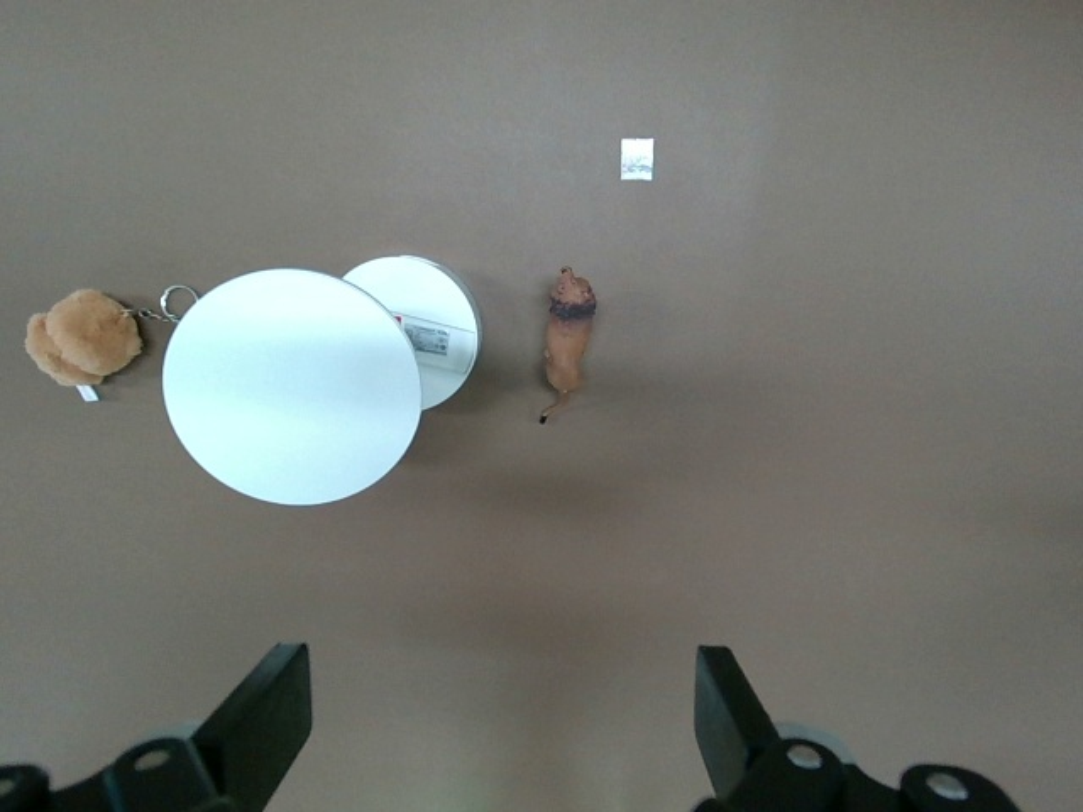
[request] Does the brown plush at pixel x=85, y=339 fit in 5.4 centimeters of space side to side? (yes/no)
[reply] no
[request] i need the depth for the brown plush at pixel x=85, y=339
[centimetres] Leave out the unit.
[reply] 47.5
